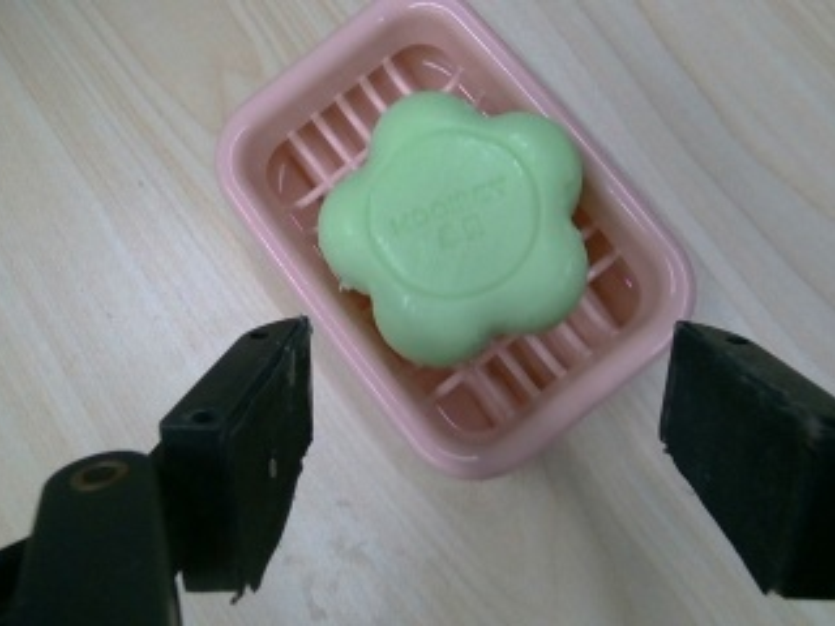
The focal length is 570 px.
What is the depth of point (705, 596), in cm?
16.1
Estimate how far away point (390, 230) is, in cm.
12.7
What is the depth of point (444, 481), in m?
0.172
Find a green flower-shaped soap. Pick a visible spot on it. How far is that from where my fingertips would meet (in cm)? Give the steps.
Where the fingertips would meet: at (477, 345), depth ≈ 11.2 cm
Green flower-shaped soap: at (455, 241), depth ≈ 12.5 cm
Ahead = object depth - fingertip depth = 12.5 - 11.2 = 1.3 cm
Right of the fingertips ≈ -0.4 cm
Down from the fingertips ≈ -2.2 cm
Straight-line distance = √(ahead² + right² + down²) = √(1.3² + (-0.4)² + (-2.2)²) = 2.6 cm
